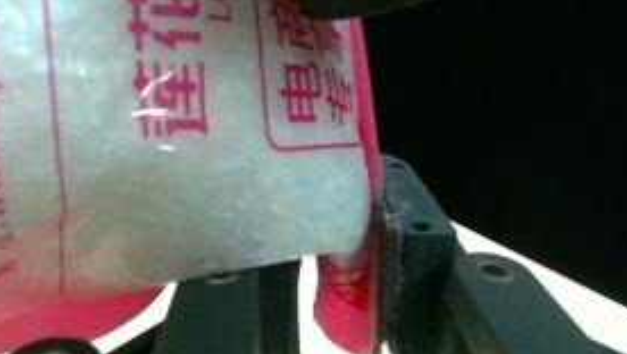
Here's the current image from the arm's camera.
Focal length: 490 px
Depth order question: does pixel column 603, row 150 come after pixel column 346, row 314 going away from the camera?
yes
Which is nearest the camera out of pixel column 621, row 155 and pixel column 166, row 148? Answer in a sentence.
Between pixel column 621, row 155 and pixel column 166, row 148, the one that comes first in depth is pixel column 166, row 148.
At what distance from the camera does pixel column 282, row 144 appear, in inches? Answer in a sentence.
Seen from the camera, pixel column 282, row 144 lies at a depth of 3 inches.
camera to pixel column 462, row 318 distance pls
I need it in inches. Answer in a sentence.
Seen from the camera, pixel column 462, row 318 lies at a depth of 3 inches.
